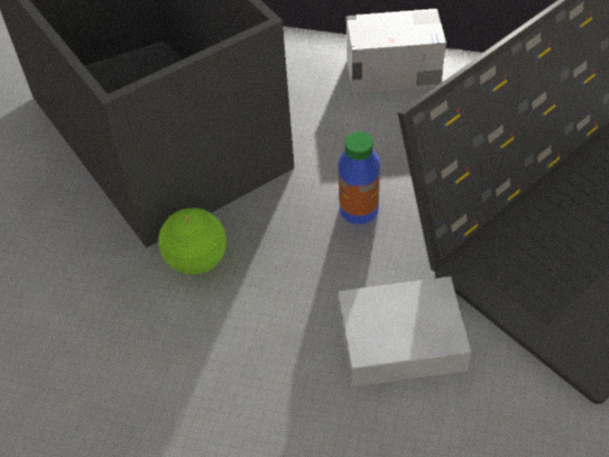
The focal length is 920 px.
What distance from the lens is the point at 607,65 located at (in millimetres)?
1048

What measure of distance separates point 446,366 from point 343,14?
842 millimetres

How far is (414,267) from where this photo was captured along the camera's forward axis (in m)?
1.000

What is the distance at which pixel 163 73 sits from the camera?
885 millimetres

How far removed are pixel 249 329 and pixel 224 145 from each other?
0.200m

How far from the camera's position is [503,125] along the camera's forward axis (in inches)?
37.89

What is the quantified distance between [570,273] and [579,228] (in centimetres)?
6.5

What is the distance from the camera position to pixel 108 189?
1055 millimetres

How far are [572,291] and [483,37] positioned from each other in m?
0.702

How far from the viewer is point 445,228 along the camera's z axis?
0.964 m

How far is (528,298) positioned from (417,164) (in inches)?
7.52

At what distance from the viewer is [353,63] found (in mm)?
1134

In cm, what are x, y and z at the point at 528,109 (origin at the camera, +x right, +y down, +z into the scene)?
(24.1, -12.8, 98.1)

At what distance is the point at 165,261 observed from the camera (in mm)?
985

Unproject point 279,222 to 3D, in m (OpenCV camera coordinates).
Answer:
(-0.028, -0.006, 1.048)

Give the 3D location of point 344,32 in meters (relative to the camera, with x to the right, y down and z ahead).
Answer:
(0.071, -0.343, 1.605)

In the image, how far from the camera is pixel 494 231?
1010 mm
